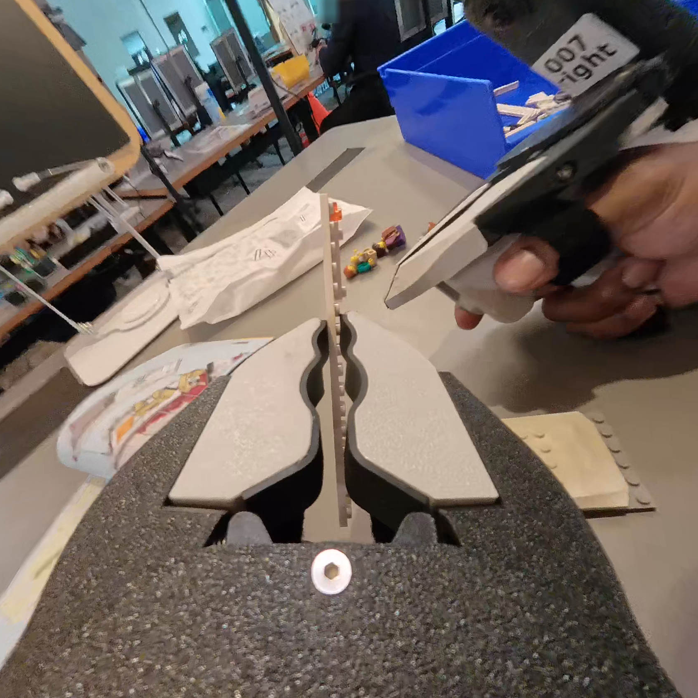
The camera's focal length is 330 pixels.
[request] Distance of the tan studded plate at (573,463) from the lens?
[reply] ~6.7 in
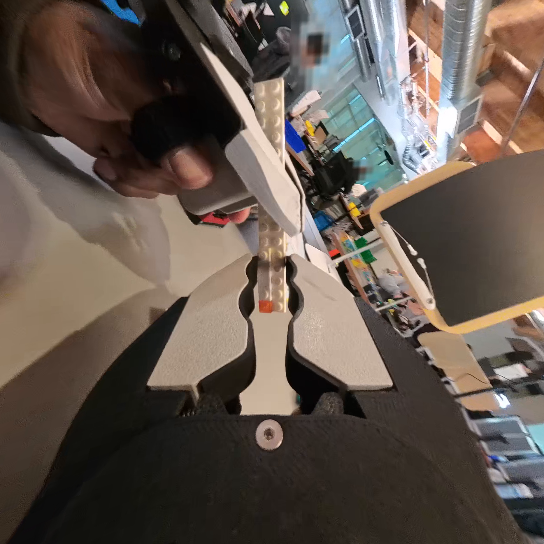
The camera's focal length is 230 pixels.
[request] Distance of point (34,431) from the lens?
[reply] ~4.0 in
